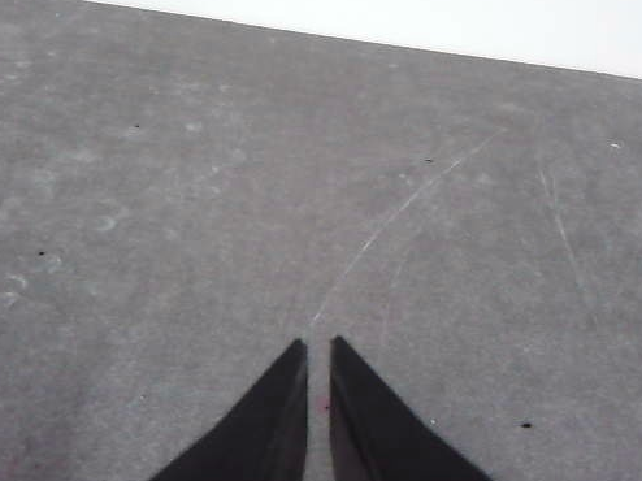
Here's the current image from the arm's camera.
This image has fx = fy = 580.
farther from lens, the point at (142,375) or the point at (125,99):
The point at (125,99)
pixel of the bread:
Not in this picture
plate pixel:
Not in this picture
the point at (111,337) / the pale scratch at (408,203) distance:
221 mm
